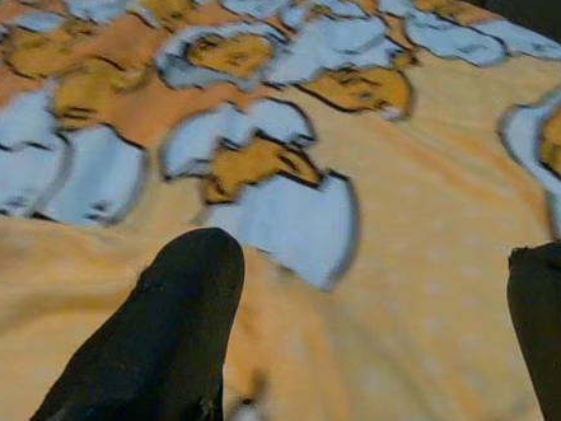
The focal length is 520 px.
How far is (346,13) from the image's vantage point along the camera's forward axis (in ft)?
2.277

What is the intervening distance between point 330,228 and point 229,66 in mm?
296

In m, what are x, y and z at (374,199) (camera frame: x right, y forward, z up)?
(0.071, 0.389, 0.008)

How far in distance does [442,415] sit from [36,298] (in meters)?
0.230

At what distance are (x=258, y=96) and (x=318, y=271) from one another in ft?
0.793

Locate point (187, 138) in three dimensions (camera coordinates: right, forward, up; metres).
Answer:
(-0.081, 0.474, 0.064)

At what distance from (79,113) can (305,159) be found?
24.5 centimetres

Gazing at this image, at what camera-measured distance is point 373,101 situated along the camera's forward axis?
0.498 metres

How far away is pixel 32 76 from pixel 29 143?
157 millimetres

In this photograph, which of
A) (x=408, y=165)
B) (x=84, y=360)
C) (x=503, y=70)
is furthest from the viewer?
(x=503, y=70)

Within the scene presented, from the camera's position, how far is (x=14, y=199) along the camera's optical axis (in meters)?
0.430

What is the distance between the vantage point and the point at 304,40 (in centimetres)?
62.8

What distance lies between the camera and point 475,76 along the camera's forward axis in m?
0.523

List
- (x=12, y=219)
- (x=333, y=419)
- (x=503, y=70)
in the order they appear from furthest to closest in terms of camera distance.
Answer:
(x=503, y=70) > (x=12, y=219) > (x=333, y=419)

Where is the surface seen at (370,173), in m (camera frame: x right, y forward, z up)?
(0.072, 0.412, 0.029)

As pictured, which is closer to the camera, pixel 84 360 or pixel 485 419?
pixel 84 360

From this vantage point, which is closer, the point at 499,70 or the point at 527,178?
the point at 527,178

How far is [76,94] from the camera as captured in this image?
56.7 centimetres

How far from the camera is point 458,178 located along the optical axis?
396mm

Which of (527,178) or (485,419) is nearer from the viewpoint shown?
(485,419)

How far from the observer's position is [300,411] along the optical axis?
0.756 feet

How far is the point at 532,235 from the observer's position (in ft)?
1.125

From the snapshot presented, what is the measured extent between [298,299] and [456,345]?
10.0 cm
